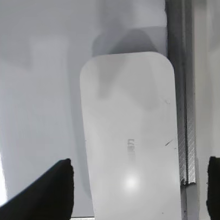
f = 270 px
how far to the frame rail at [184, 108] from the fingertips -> The gap between the jaw tips and the frame rail at [184, 108] is about 3.8 inches.
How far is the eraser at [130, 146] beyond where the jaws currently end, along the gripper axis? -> To be level with the eraser at [130, 146], the gripper must still advance 2.1 inches.
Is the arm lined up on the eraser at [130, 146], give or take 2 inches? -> yes
